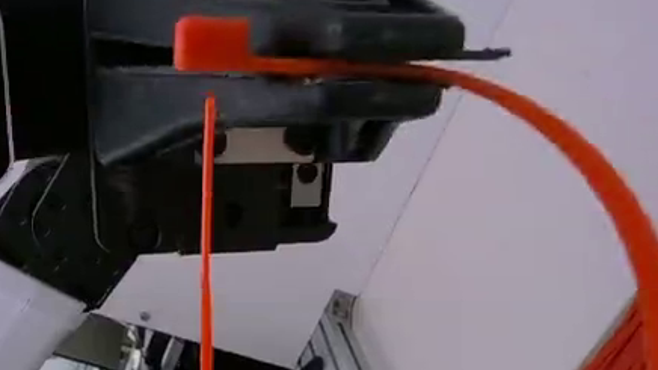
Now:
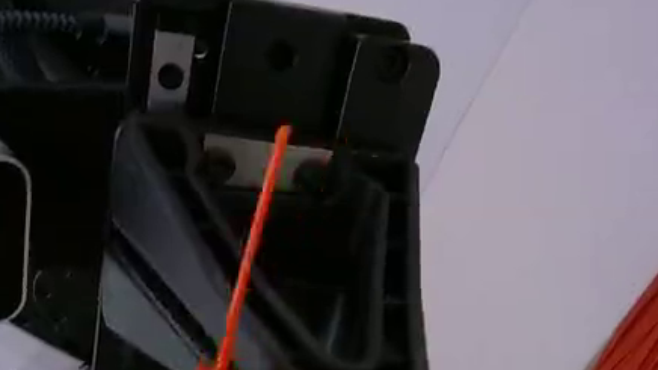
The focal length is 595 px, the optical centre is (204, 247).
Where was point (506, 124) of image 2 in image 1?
[524, 69]
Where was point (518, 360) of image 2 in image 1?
[542, 314]
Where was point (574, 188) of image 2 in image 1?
[599, 131]
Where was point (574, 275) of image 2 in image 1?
[600, 224]
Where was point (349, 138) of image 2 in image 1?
moved
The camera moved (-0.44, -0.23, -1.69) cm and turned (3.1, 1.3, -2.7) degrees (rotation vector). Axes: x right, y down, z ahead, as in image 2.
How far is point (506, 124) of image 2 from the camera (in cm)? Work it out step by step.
In image 1: (524, 69)
Lens distortion: small
Without the rotation = (524, 69) rotated by (-3.1, -1.3, 2.7) degrees = (510, 120)
Disparity in x = 510 - 506 = 4 px, too small to triangulate
Depth by eye ≈ 70.0 cm
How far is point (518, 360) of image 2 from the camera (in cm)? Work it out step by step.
In image 1: (542, 314)
Lens distortion: small
Without the rotation = (542, 314) rotated by (-3.1, -1.3, 2.7) degrees = (523, 361)
Disparity in x = 523 - 518 = 5 px, too small to triangulate
Depth by eye ≈ 55.3 cm
